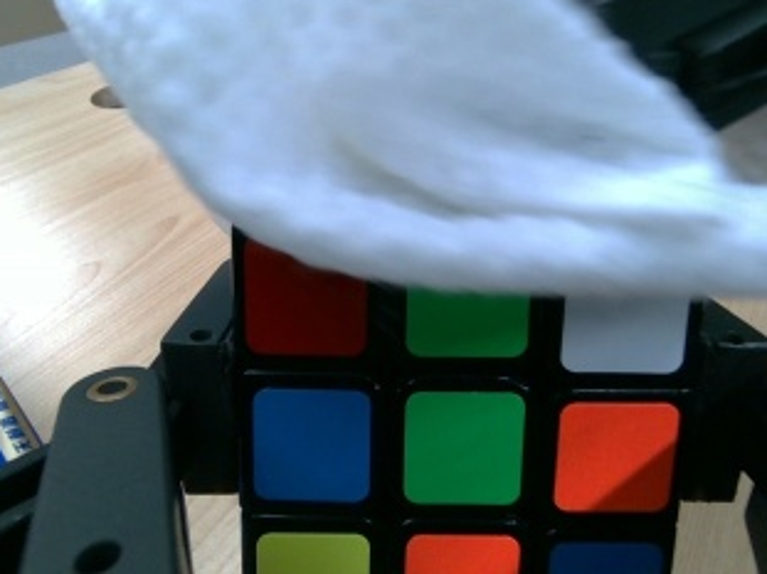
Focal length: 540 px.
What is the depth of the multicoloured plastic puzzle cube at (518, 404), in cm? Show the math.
True size: about 6.0 cm
Opposite edges: (237, 404), (681, 404)
Size in pixels = 681 - 237 = 444 px
Distance = focal length * true size / size in pixels = 540 * 6.0 / 444 = 7.3 cm
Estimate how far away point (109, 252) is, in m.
0.276
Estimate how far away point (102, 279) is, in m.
0.261
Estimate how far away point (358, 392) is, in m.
0.072
